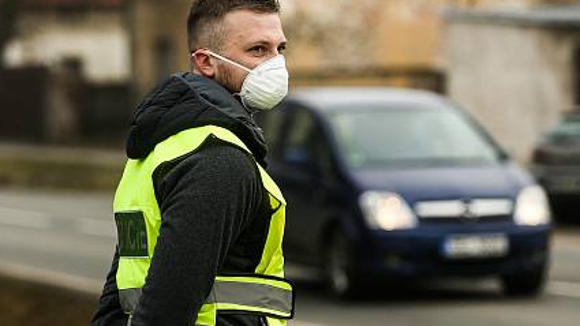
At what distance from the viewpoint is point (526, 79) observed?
5292 cm

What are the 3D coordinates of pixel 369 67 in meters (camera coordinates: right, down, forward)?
(1.84, -2.22, 67.20)

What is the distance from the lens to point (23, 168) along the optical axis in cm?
5928

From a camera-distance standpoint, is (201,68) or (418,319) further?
(418,319)

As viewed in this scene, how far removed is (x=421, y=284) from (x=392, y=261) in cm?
281

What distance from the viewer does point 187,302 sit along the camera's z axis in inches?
234

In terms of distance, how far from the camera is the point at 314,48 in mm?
65873

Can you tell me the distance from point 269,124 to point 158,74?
1972 inches

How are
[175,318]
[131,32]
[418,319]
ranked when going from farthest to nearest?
1. [131,32]
2. [418,319]
3. [175,318]

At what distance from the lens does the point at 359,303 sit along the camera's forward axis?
2310 cm

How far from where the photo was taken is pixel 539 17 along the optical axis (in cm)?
5295

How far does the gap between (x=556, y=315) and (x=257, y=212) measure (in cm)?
1546

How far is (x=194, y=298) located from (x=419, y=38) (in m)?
62.3

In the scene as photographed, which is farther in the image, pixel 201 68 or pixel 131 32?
pixel 131 32

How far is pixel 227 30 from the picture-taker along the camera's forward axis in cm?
633

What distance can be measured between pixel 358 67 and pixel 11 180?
1381 cm

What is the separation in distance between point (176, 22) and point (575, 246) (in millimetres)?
41289

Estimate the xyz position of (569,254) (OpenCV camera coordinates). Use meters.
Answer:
(2.98, 0.97, 30.77)

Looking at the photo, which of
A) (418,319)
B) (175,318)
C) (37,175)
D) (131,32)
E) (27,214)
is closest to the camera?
(175,318)

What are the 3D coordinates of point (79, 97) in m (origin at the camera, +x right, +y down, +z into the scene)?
(-5.71, -1.78, 78.62)

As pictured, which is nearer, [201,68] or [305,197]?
[201,68]

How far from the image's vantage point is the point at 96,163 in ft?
200

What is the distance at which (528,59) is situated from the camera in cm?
5273
